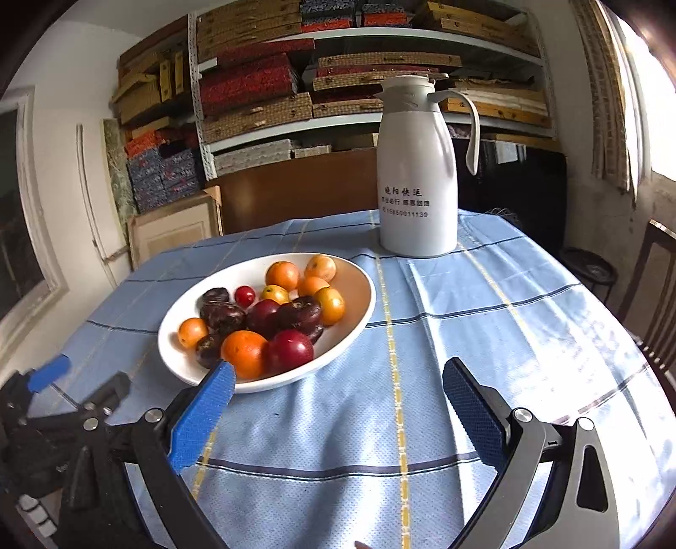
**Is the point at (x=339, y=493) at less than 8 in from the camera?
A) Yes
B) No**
A

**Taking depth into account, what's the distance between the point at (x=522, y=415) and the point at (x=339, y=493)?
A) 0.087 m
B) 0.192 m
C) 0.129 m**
C

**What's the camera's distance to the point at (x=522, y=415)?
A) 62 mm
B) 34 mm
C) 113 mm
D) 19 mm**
A

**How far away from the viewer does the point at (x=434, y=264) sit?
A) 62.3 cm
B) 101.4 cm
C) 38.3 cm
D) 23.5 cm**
C

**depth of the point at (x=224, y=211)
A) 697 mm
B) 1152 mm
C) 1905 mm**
B

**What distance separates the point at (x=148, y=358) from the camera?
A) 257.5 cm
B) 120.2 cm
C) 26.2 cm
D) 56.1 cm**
C

